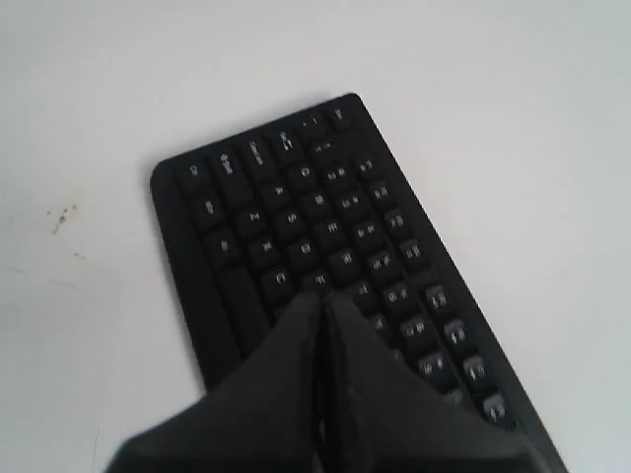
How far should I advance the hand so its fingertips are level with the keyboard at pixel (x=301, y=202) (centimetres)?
~16.0 cm
